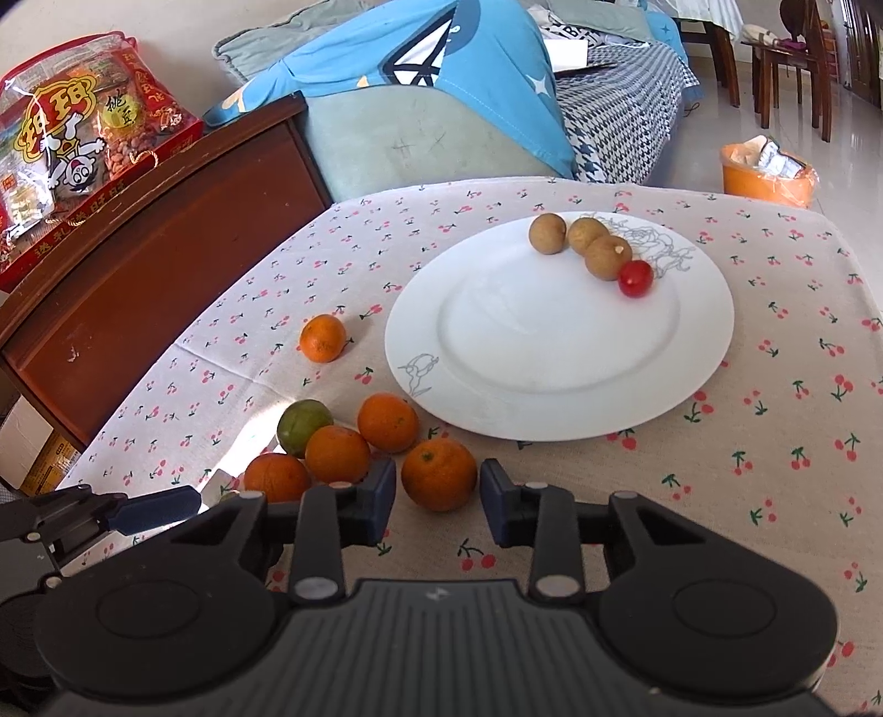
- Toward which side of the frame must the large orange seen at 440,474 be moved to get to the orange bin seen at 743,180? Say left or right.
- Right
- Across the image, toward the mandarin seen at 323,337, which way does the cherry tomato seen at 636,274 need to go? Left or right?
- Left
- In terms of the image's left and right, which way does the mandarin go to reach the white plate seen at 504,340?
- Right
